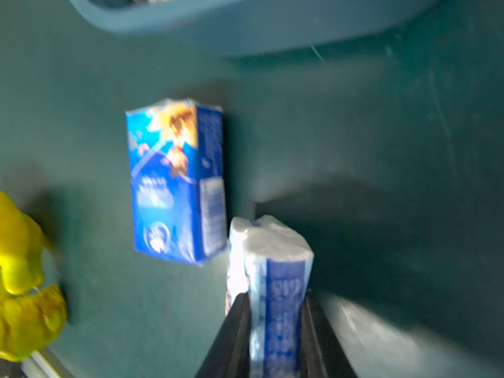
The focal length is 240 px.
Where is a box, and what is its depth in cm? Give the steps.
Position in the image: (175, 129)
Endpoints: (131, 183), (223, 179)
Apparent size = sqrt((223 - 131)^2 + (183 - 179)^2) = 92 px
Actual size: about 4.9 cm
Depth = focal length * actual size / apparent size = 240 * 4.9 / 92 = 12.8 cm
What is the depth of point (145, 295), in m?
0.177
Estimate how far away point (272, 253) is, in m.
0.086
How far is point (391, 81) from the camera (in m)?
0.102
